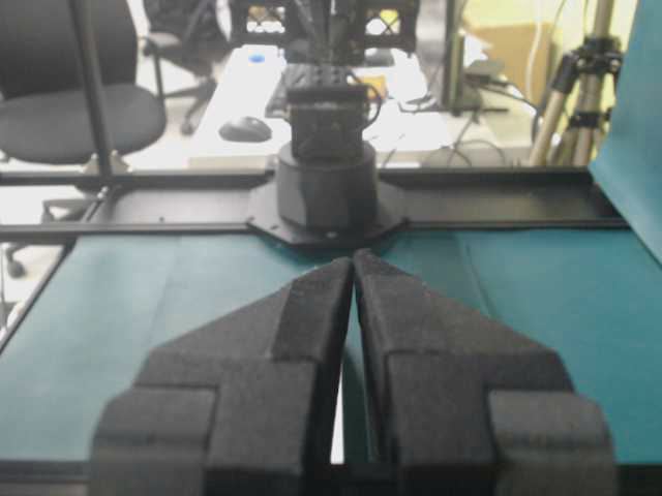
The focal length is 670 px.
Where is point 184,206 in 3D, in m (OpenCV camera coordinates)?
(-0.166, -0.060, 0.787)

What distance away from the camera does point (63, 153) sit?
1556 mm

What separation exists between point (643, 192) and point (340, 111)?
0.327m

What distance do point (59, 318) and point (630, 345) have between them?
1.600ft

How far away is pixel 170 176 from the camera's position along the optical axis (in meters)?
0.820

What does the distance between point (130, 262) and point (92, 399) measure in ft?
0.642

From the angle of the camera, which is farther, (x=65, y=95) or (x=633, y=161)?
(x=65, y=95)

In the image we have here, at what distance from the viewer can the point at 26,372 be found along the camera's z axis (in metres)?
0.531

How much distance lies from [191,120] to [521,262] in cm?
260.4

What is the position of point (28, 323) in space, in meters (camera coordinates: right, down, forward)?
(-0.260, 0.058, 0.586)

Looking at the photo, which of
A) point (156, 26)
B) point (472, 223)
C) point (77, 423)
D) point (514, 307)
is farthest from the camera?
point (156, 26)

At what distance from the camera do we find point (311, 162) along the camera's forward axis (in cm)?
63.0

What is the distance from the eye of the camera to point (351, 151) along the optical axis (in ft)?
2.056

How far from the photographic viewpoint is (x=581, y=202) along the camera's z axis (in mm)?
787

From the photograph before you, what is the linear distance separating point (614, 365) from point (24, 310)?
1.653ft

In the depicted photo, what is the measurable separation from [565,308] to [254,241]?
12.15 inches

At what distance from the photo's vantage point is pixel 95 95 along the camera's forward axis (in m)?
0.784

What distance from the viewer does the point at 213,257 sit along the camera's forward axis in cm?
67.1

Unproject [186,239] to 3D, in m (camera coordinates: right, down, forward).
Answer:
(-0.147, -0.019, 0.704)

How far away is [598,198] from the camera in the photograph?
0.795m

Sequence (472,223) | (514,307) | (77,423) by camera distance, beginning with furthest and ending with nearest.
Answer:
(472,223) > (514,307) > (77,423)

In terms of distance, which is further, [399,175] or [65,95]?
[65,95]
